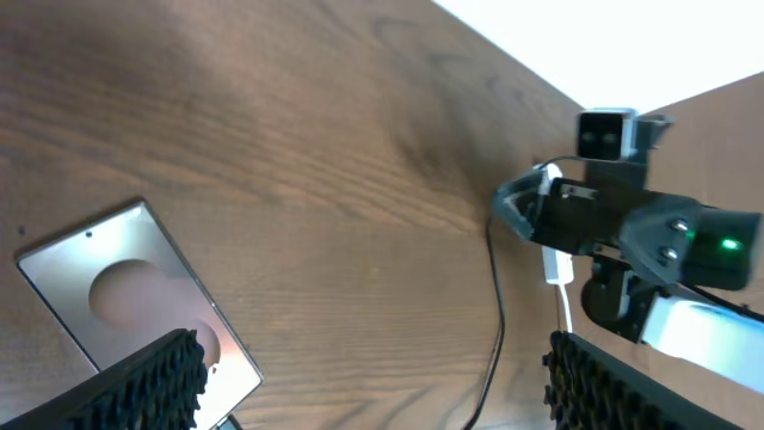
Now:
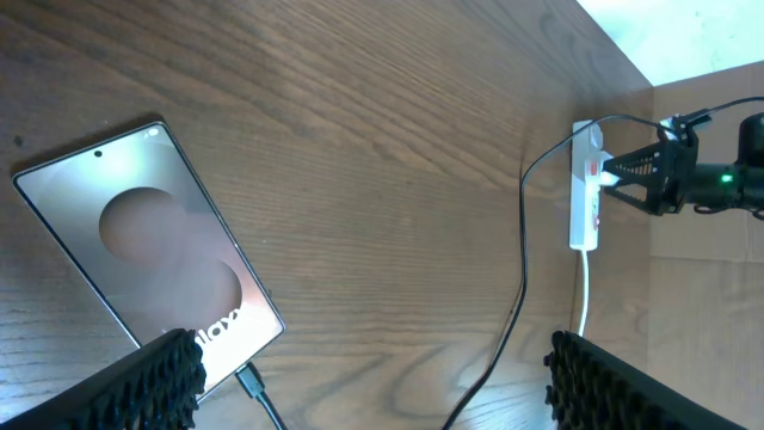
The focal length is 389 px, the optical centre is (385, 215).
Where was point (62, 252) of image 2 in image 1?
[56, 323]
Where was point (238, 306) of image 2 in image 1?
[217, 361]
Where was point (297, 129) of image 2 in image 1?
[266, 198]
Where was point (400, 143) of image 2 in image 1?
[363, 201]
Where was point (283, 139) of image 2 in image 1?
[253, 207]
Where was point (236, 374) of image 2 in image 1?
[218, 427]
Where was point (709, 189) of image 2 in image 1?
moved
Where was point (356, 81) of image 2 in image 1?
[317, 152]
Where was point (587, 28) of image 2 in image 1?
[533, 82]
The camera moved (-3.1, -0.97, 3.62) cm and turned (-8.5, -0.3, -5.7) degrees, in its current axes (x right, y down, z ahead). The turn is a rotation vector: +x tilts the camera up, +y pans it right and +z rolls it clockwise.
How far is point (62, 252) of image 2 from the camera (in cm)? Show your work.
Match in image 1: (56, 323)
Lens distortion: small
With the camera's turn undone = (56, 323) rotated by (8.5, 0.3, 5.7) degrees = (61, 231)
Shift in y = 231 - 252 = -21 px
Pixels from centre = 231 - 215 = 16 px
Depth = (focal length · move down - pixels from centre · move ahead) / shift = (389 · (-0.97) - 16 · 3.62) / (-21) = (-377.33 - 57.92) / (-21) = -435.25 / (-21) = 20.7 cm
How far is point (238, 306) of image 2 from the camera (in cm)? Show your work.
Match in image 1: (217, 361)
Lens distortion: small
With the camera's turn undone = (217, 361) rotated by (8.5, 0.3, 5.7) degrees = (216, 282)
Shift in y = 282 - 306 = -24 px
Pixels from centre = 282 - 215 = 67 px
Depth = (focal length · move down - pixels from centre · move ahead) / shift = (389 · (-0.97) - 67 · 3.62) / (-24) = (-377.33 - 242.54) / (-24) = -619.87 / (-24) = 25.8 cm
